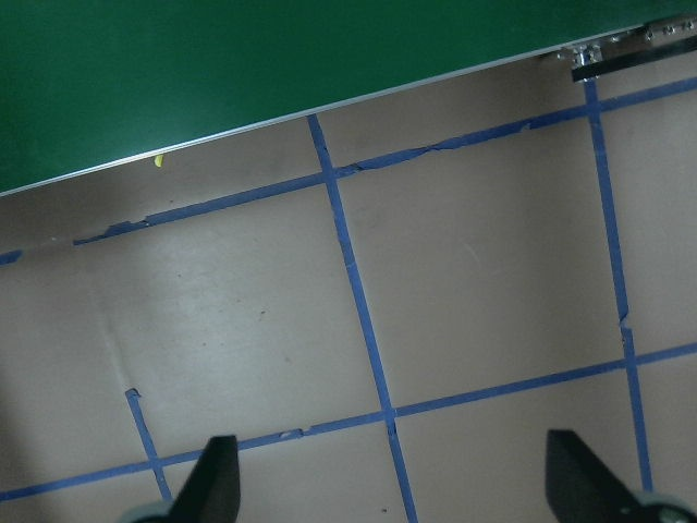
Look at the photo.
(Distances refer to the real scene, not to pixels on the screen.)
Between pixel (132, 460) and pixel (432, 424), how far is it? About 31.1 cm
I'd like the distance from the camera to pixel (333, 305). About 48.2 cm
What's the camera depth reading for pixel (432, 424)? About 50.3 cm
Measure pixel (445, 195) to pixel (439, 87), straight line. About 9.4 cm
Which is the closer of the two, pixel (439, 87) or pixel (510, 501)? Pixel (439, 87)
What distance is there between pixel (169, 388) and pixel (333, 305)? About 18.6 cm
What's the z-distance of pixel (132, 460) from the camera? About 51.9 cm
